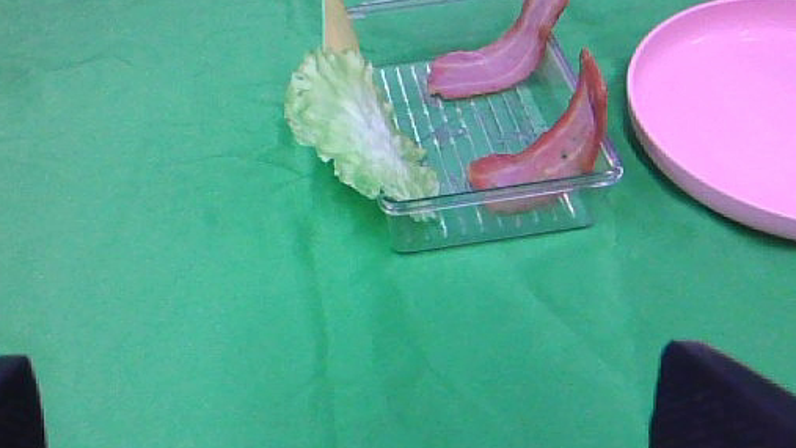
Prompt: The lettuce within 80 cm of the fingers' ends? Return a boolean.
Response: True

